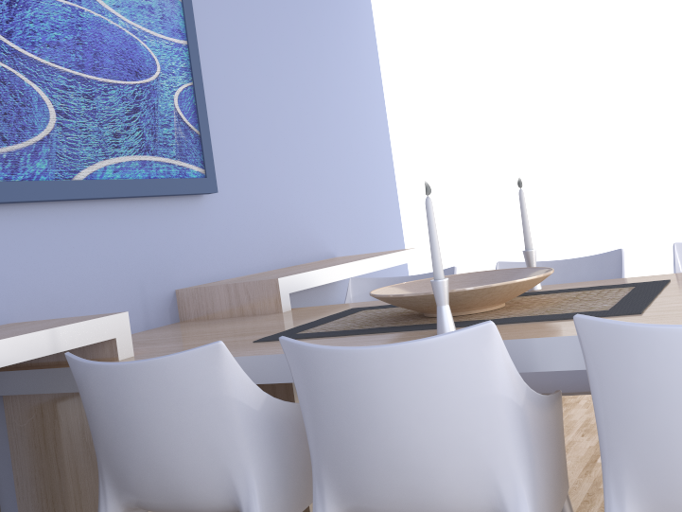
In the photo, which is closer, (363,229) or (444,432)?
(444,432)

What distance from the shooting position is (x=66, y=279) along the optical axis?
8.92ft

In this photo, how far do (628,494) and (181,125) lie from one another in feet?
7.51

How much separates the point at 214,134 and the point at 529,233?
1.53m

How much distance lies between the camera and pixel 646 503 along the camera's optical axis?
4.53ft

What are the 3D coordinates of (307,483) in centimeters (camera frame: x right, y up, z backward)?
(-7, -51, -193)

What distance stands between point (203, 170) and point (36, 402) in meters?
1.21

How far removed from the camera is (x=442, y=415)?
1479 mm

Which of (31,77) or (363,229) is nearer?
(31,77)

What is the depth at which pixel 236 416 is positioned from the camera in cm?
175

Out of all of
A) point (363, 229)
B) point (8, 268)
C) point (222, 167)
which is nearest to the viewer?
point (8, 268)

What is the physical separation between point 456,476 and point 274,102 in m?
2.74

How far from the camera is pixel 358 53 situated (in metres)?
4.81

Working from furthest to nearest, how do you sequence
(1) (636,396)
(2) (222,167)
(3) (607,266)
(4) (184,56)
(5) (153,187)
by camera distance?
(2) (222,167)
(4) (184,56)
(5) (153,187)
(3) (607,266)
(1) (636,396)

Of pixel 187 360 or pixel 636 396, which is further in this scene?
pixel 187 360

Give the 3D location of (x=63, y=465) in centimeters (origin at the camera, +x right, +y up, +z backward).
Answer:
(-77, -58, -237)

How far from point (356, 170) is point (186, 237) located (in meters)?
1.57

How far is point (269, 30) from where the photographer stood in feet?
13.0

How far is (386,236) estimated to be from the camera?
16.0ft

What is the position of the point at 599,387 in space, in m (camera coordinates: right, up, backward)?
(0.42, -0.22, -1.38)

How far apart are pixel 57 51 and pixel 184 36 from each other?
0.70m

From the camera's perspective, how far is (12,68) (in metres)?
2.52

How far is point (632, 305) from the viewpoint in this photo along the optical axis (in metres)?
1.90
